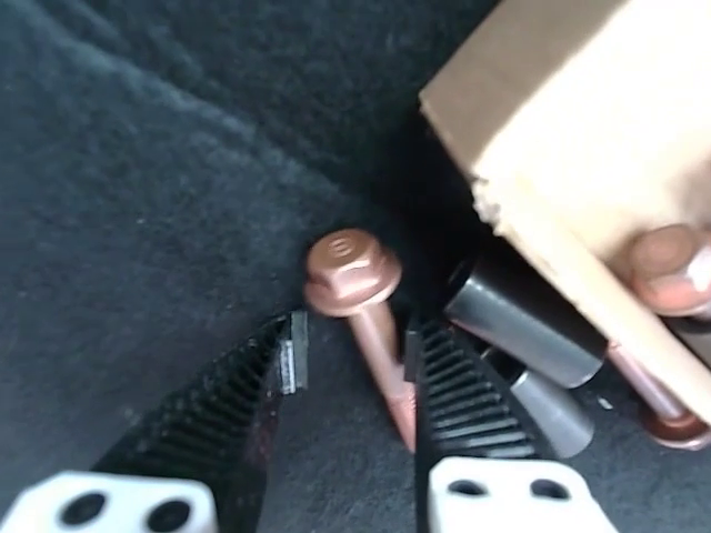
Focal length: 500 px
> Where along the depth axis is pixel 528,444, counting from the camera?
roughly 3.4 in
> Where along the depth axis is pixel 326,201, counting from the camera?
roughly 5.0 in
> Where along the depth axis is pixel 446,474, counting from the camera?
roughly 3.1 in
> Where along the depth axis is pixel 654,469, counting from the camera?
roughly 6.5 in
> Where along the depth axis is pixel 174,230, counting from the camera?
roughly 5.0 in
